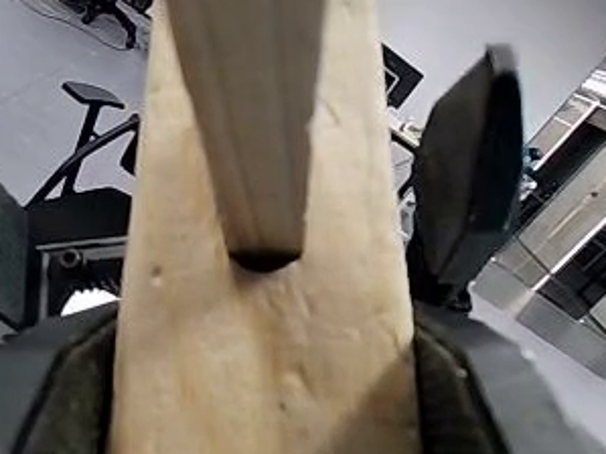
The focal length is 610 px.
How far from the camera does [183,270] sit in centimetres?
8.3

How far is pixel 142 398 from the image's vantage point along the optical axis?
7.5cm

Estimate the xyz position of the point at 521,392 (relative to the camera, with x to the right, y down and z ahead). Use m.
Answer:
(0.023, 0.018, 0.067)

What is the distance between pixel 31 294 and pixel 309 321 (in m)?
0.07

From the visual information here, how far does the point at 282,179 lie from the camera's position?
2.66 inches

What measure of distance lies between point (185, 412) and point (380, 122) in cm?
5.4

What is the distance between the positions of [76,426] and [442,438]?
4.2cm

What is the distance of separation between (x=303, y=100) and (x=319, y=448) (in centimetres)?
4.2

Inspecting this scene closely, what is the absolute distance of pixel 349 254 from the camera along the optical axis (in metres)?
0.09

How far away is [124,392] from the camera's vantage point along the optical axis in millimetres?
75

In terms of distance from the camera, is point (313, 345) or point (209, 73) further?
point (313, 345)

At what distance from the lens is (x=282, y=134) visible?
2.46 inches

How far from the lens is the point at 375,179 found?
0.307 ft

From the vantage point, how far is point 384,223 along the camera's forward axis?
9.0 centimetres

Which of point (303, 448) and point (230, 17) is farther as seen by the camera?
point (303, 448)

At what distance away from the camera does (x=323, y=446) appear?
7.4cm

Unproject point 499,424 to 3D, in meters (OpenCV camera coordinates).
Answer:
(0.019, 0.019, 0.061)

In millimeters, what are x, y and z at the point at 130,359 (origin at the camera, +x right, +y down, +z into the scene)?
(-22, 17, 77)

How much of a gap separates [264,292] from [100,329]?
0.073 ft

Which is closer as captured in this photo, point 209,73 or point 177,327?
point 209,73

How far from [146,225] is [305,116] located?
0.04 metres
